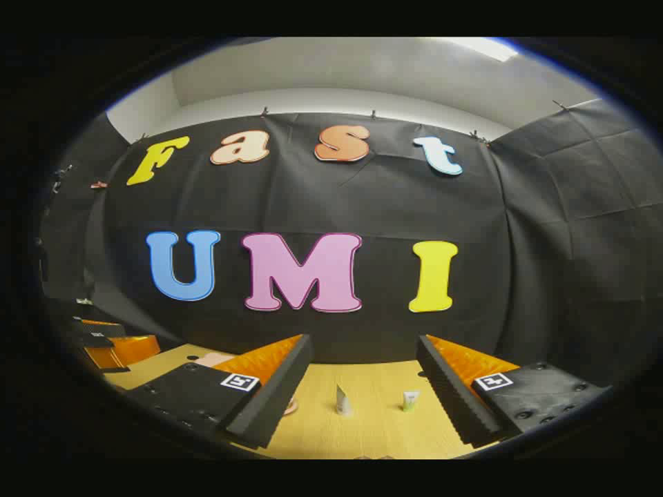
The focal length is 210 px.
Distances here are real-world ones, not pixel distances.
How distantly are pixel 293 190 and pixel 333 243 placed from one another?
0.734ft

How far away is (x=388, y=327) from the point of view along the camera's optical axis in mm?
623

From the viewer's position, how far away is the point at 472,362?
0.251 ft

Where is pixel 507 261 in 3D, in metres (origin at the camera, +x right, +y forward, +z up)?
(0.729, 0.636, -0.042)

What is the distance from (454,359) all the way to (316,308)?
0.56 m

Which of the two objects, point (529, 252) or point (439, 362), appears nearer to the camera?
point (439, 362)

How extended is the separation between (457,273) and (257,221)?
0.69 m

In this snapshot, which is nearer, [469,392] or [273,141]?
[469,392]

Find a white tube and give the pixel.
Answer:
[344,400]

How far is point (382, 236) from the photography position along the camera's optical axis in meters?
0.62

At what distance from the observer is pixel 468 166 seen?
654 mm

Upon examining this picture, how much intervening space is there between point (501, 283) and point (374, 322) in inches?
22.47

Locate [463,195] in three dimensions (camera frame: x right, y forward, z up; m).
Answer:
(0.481, 0.640, 0.239)

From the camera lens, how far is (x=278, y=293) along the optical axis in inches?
24.38

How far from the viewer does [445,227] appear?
0.63 meters

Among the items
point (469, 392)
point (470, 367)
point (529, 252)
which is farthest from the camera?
point (529, 252)

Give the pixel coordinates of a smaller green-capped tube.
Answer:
(410, 400)

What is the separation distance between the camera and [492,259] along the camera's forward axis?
634 millimetres

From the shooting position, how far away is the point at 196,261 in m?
0.60
